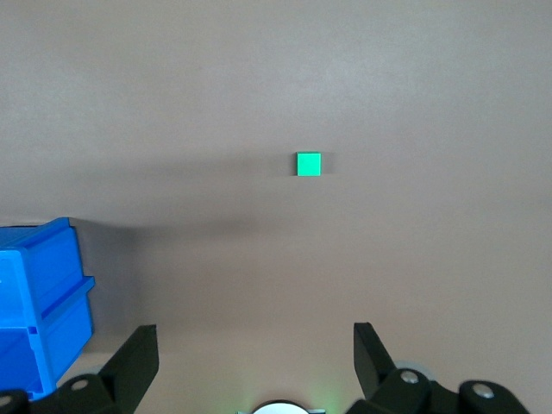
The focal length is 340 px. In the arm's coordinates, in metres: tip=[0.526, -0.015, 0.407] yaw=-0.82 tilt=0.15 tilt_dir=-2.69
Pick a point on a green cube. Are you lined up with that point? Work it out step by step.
Green cube: at (309, 161)
Where the gripper would land: (279, 182)
Error right in the picture: about 0.048 m
Error up in the picture: about 0.038 m
Picture right, in the arm's axes = (cos(yaw), sin(yaw)) = (cos(-0.82), sin(-0.82)) = (0.682, -0.731)
Picture up, in the arm's axes = (-sin(yaw), cos(yaw)) = (0.731, 0.682)
Move = error right * picture right + error up * picture up = 0.048 * (0.682, -0.731) + 0.038 * (0.731, 0.682) = (0.061, -0.009) m
Goal = tip + move = (0.526, -0.015) + (0.061, -0.009) = (0.587, -0.024) m
Distance to move = sqrt(0.061^2 + (-0.009)^2) = 0.062 m
Lined up (within 0.02 m)? 0.062 >= 0.02, so no
